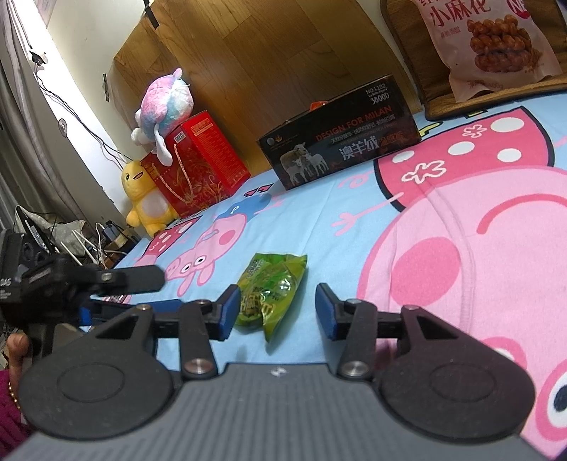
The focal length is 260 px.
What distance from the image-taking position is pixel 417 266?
0.134 meters

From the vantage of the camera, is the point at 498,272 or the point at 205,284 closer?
the point at 498,272

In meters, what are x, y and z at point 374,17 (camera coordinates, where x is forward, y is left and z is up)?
(0.313, -0.160, 0.350)

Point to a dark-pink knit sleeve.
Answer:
(11,408)

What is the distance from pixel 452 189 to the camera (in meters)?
0.163

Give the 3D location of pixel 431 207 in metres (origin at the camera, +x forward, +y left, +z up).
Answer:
(0.164, -0.109, 0.015)

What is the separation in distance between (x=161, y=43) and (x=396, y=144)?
0.588m

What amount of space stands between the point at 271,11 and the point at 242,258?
16.81 inches

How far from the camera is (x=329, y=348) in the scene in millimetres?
128

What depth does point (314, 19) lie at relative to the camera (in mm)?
339

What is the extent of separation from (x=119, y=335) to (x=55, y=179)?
4.228 feet

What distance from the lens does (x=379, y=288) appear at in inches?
5.53

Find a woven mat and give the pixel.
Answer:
[440,107]

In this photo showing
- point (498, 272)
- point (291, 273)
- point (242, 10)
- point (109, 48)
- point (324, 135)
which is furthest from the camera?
point (109, 48)

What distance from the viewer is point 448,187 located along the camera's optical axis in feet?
0.545

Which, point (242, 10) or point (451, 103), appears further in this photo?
point (242, 10)

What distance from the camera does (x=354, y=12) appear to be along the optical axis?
0.306m

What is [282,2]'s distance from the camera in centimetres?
33.3

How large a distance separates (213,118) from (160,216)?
300 mm
